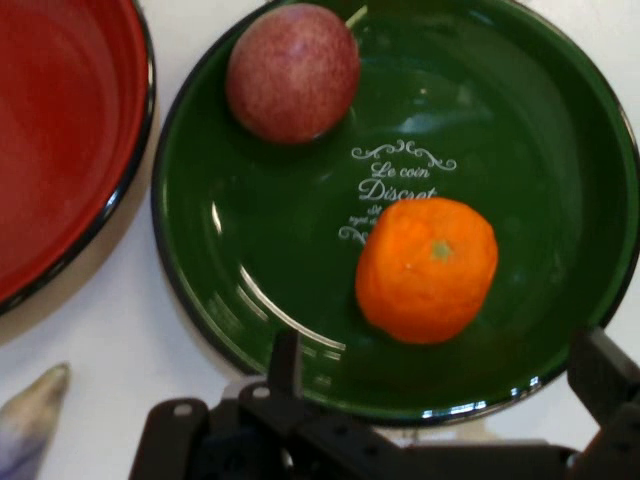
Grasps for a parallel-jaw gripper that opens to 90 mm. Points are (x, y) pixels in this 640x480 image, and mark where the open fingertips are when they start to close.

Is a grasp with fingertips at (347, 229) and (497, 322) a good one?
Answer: Yes

